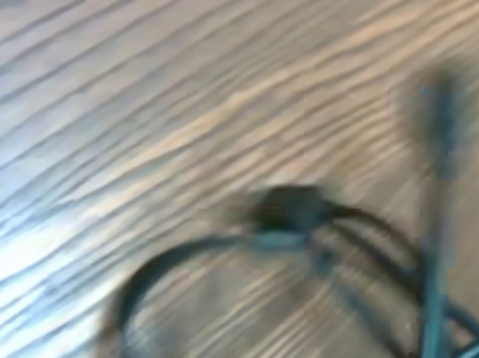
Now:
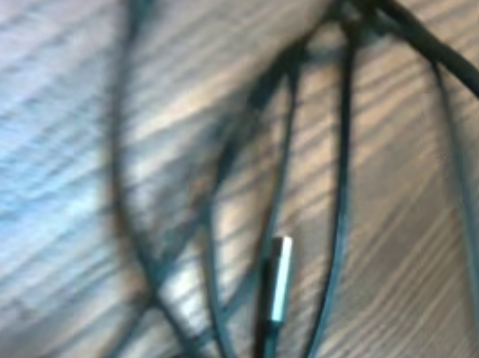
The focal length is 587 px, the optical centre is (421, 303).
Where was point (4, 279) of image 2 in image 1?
[40, 261]
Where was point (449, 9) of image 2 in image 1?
[372, 78]
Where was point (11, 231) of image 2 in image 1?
[47, 225]
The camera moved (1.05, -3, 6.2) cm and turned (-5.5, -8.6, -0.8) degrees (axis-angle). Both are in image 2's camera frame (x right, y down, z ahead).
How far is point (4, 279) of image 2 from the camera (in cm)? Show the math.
Same point in image 1: (40, 261)
Lens distortion: too large to triangulate
Depth by eye: about 15.3 cm
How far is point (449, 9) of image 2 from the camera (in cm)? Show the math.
Same point in image 1: (372, 78)
Lens distortion: small
Without the rotation = (372, 78) rotated by (5.5, 8.6, 0.8) degrees = (464, 11)
Parallax in x = 464 - 449 = 15 px
Pixels from centre = 464 - 421 = 43 px
Depth = (focal length * move right - pixels from centre * move ahead) / parallax = (587 * 1.05 - 43 * 6.2) / 15 = (616.35 - 266.6) / 15 = 349.75 / 15 = 23.3 cm
